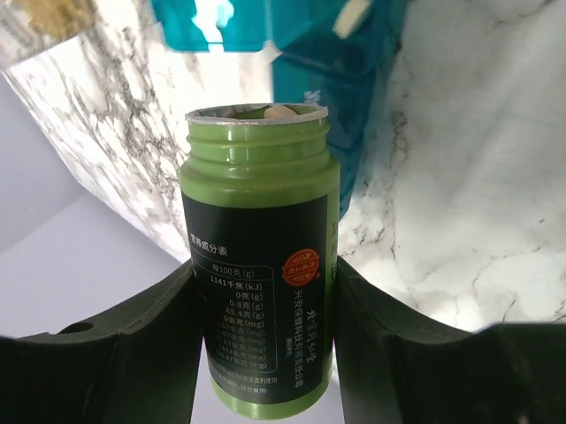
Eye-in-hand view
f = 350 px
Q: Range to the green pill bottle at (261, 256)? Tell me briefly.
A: Its depth is about 3.8 in.
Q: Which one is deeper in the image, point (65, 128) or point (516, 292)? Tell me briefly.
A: The farther one is point (65, 128).
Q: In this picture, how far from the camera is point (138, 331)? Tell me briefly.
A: About 2.7 in.
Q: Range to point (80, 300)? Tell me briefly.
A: The camera is 23.1 in from point (80, 300).
